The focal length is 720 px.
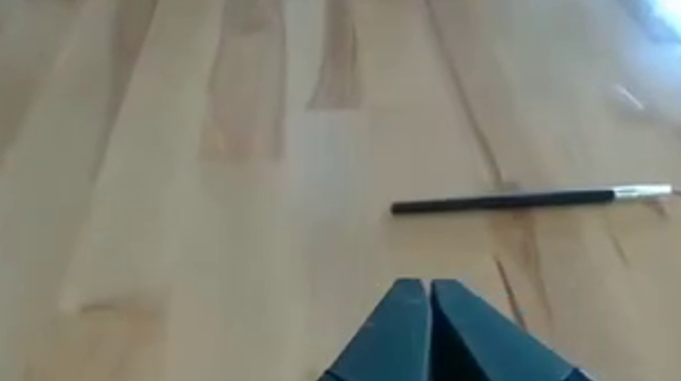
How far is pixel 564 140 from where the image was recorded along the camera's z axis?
37.1cm

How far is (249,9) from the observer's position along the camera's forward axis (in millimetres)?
486

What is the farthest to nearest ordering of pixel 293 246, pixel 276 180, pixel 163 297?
pixel 276 180 > pixel 293 246 > pixel 163 297

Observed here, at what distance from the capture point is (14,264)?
292mm

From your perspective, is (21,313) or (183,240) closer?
(21,313)

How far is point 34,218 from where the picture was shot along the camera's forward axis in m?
0.314

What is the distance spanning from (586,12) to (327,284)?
0.321 metres

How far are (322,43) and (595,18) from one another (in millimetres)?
194

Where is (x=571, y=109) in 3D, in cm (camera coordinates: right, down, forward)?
(12.8, -4.5, 39.5)

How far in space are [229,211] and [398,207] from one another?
7.4 centimetres

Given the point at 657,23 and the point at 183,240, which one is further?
the point at 657,23

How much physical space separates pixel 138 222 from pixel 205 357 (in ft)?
0.266

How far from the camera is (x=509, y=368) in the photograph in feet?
0.243

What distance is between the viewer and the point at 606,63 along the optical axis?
440 mm

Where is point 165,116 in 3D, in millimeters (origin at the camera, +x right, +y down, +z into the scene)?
(-91, -39, 381)

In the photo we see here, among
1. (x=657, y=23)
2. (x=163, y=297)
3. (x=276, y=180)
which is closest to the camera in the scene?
(x=163, y=297)

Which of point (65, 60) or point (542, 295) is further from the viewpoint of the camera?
point (65, 60)

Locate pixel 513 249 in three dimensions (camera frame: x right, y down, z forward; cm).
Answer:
(7.4, 2.5, 30.5)

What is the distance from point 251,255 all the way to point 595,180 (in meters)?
0.170

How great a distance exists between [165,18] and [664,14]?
0.345 meters

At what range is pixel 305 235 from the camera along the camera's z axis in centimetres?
30.9

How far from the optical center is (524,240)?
1.014 ft

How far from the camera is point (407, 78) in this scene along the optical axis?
41.8 cm
